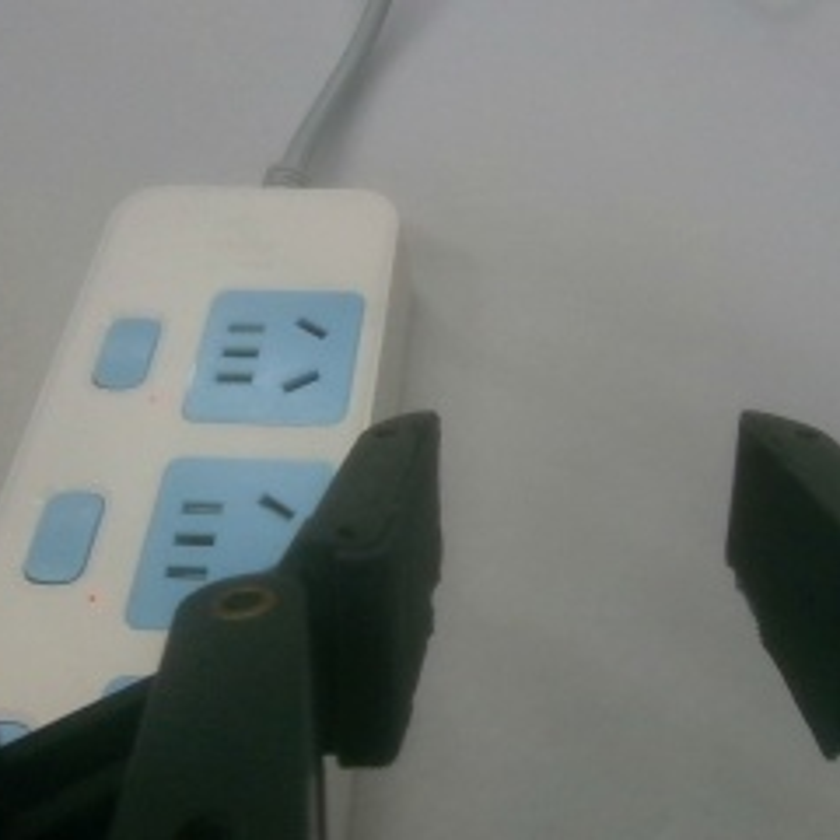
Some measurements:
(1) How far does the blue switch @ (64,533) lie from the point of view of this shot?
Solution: 14.2 centimeters
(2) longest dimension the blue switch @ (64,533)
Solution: 1.8 centimeters
